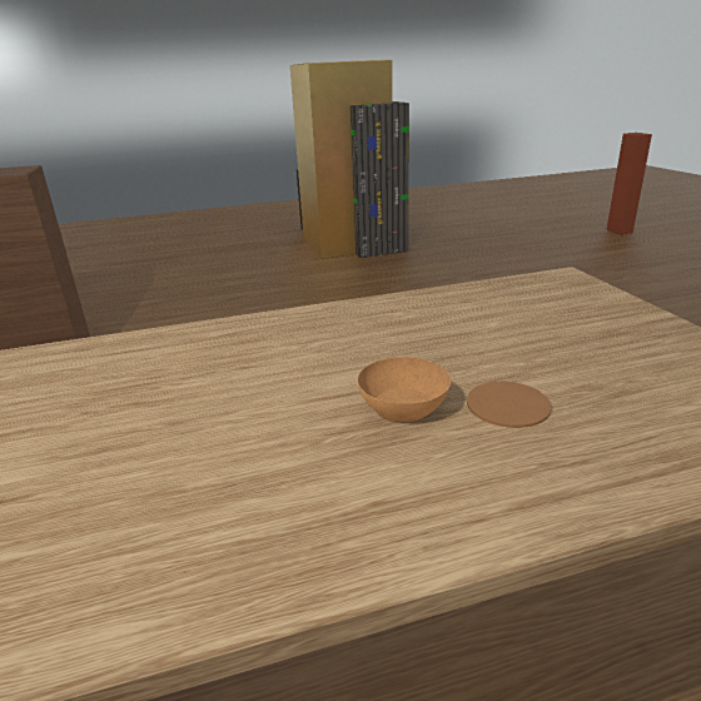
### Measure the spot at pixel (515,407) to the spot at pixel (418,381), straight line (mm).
125 millimeters

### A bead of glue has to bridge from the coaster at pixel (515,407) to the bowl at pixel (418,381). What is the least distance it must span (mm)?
33 millimeters

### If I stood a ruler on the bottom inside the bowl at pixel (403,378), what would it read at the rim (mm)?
36 millimeters

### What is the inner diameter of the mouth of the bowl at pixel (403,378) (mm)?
112 millimeters

